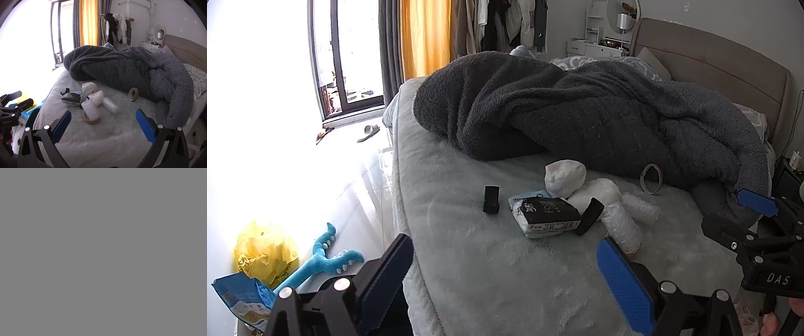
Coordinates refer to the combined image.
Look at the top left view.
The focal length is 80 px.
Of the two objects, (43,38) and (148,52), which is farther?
(43,38)

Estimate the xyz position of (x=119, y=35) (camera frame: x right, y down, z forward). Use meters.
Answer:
(0.427, -1.331, 1.699)

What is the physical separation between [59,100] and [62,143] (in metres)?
0.192

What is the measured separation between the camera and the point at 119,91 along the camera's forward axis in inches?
14.96

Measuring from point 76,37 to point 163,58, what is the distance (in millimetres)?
1968

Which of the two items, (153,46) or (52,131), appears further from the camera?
(153,46)

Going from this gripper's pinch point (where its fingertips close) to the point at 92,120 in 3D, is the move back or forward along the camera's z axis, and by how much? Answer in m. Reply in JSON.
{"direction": "forward", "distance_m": 0.086}

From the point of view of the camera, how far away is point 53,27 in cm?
148.1

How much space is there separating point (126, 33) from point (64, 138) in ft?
7.225

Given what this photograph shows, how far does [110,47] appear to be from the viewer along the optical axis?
0.680m

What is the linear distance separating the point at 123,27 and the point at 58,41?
6.059ft

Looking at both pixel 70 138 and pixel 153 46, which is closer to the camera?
pixel 70 138

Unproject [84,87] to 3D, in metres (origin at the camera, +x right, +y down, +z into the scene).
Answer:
(-0.076, 0.003, 0.313)

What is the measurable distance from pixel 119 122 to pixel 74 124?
0.457ft

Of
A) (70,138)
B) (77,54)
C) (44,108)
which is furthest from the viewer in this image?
(77,54)

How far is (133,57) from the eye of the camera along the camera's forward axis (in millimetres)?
417

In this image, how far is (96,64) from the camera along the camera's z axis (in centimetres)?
38.0

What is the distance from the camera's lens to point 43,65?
140.6cm

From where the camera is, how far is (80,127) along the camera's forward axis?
0.208 m

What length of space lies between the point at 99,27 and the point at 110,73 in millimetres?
1740

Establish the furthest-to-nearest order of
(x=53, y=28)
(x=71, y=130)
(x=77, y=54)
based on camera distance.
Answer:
(x=53, y=28) > (x=77, y=54) > (x=71, y=130)

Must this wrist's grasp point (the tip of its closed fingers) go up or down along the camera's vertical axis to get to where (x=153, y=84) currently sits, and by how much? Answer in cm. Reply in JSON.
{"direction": "up", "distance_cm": 4.6}

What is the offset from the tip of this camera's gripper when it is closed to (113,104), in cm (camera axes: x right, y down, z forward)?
(3.2, 1.8, 11.9)

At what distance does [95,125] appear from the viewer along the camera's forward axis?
21.8 cm

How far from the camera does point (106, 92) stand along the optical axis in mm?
370

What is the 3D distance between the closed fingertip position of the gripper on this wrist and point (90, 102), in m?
0.110

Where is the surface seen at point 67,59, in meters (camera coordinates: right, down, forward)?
(-0.235, -0.180, 0.462)
